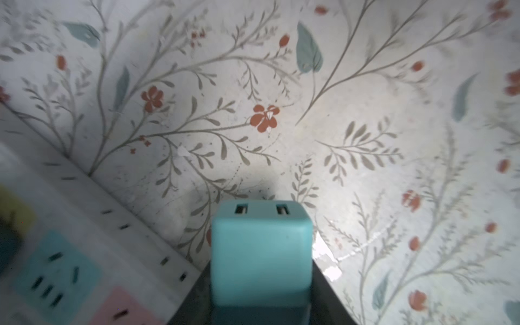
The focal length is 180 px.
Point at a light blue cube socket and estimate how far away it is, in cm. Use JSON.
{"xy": [260, 240], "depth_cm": 6.9}
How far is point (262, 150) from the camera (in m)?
0.12
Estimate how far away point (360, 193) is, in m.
0.12
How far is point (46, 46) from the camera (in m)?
0.12
